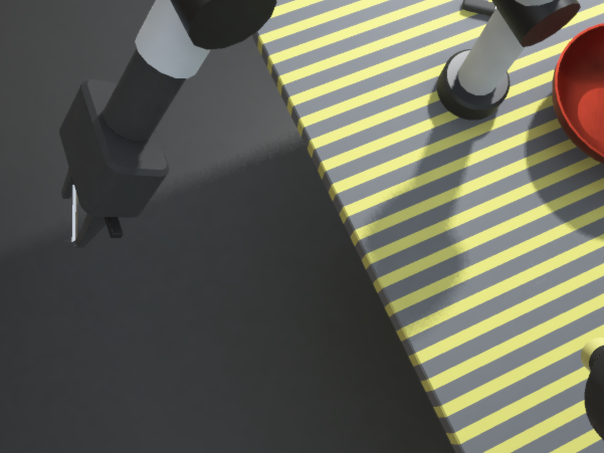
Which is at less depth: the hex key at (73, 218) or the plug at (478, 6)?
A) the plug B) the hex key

B)

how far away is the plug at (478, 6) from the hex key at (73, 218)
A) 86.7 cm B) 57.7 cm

B)

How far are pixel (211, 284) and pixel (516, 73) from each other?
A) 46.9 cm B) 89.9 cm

B)

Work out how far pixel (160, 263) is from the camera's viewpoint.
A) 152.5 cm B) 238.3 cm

A)

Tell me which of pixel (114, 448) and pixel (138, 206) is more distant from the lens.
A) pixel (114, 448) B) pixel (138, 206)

A)

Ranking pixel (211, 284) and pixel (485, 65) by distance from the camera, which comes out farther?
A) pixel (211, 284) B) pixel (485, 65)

A)

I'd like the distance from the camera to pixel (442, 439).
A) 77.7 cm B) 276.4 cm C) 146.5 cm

C)

